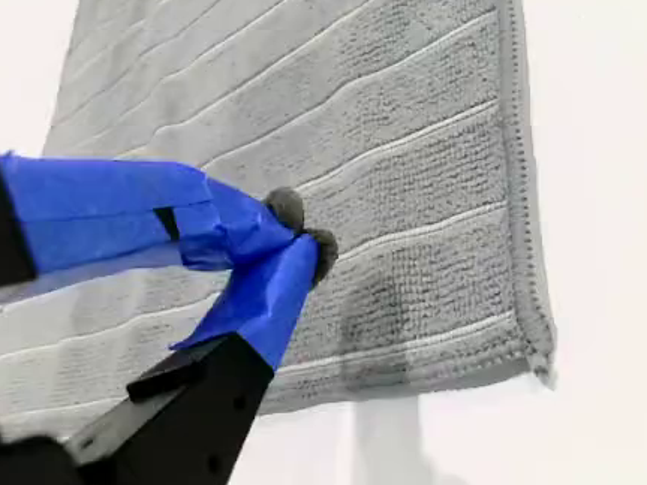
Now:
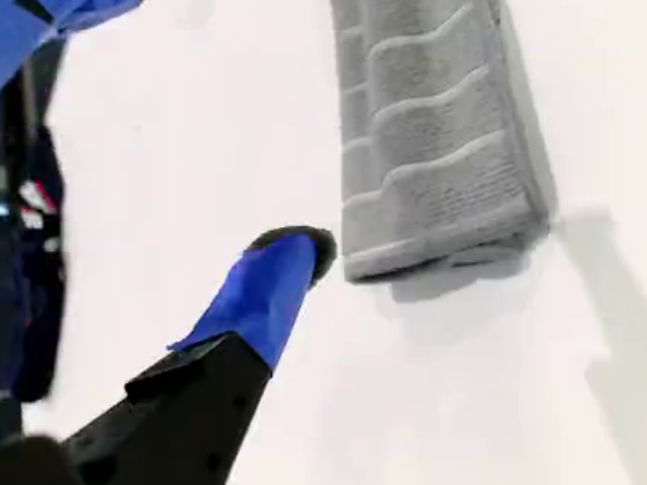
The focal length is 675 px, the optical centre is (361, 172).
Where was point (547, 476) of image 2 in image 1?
out of view
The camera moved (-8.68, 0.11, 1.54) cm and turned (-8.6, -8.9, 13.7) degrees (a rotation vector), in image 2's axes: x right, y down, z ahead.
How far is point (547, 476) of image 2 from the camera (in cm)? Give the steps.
Match in image 1: out of view, so can't triangulate
Depth ≈ 20.5 cm
